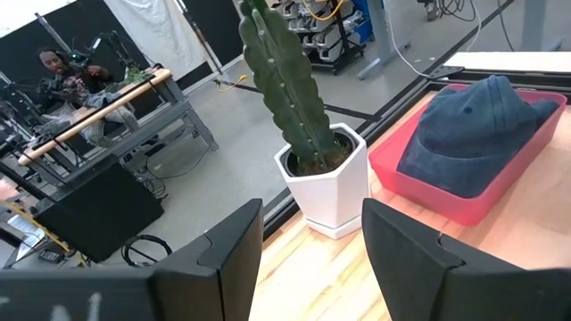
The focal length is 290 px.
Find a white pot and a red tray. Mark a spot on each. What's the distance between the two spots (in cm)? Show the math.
White pot: at (331, 196), depth ~ 41.8 cm
Red tray: at (464, 201), depth ~ 37.2 cm
Gap in the image plane ~ 16.6 cm
Depth gap = 41.8 - 37.2 = 4.6 cm
Distance = sqrt(gap in the image plane**2 + depth gap**2) = sqrt(16.6**2 + 4.6**2) = 17.2 cm
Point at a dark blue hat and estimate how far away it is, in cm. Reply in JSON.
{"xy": [482, 129], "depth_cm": 38.9}
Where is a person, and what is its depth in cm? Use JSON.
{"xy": [53, 62], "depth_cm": 278.5}
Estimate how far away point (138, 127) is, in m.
2.661
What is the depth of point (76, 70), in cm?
281.5
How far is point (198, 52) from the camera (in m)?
4.700
